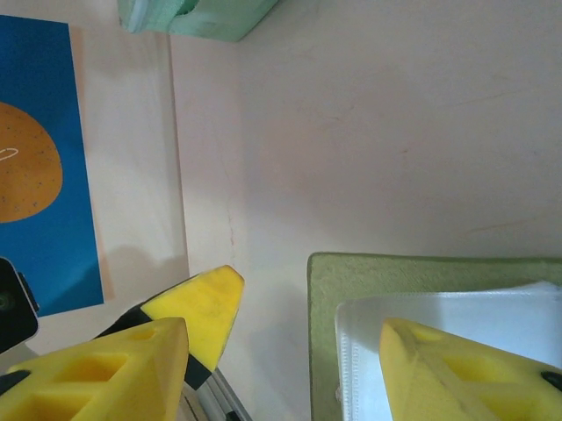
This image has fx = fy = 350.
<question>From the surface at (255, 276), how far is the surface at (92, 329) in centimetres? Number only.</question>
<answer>36.1</answer>
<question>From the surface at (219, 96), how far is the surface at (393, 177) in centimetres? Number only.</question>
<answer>24.2</answer>
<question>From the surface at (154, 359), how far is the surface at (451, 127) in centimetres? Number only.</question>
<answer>12.8</answer>
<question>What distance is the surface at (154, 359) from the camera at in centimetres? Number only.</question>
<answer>7.3</answer>
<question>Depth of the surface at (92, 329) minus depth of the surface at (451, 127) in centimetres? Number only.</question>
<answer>39.7</answer>
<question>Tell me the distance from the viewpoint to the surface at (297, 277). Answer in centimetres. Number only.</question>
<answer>25.2</answer>
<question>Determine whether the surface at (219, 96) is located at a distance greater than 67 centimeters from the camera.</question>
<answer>No</answer>
